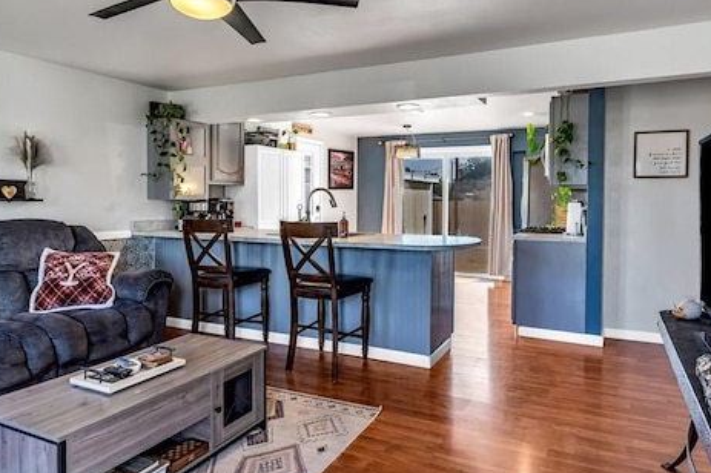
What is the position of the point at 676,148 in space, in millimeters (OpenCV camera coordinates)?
(2697, -742, 3968)

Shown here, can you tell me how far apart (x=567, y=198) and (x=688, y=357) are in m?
2.99

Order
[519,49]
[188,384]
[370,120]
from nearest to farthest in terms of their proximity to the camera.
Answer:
1. [188,384]
2. [519,49]
3. [370,120]

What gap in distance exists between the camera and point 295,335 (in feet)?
11.9

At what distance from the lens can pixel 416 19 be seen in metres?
2.92

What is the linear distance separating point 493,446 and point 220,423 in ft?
4.35

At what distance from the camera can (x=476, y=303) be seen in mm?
5830

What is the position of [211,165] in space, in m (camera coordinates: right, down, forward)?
(-1.50, -0.76, 5.22)

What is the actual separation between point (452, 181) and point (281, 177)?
2887mm

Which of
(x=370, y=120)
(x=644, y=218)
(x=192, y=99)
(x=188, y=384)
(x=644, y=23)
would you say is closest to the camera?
(x=188, y=384)

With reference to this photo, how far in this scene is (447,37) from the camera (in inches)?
128

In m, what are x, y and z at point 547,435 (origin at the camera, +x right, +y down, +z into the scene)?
(1.00, 1.03, 2.58)

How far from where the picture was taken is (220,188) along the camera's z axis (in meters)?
5.83

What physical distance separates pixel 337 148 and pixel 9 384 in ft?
19.6

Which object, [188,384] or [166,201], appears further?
[166,201]

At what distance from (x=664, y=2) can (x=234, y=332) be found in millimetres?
3756

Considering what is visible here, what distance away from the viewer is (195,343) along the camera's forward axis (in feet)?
8.87

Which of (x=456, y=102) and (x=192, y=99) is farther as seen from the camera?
(x=192, y=99)

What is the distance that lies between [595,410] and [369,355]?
1.63m

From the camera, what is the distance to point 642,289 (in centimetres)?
421

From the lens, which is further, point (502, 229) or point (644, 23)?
point (502, 229)

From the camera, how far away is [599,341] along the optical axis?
4131 mm

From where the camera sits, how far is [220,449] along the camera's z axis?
7.97 ft
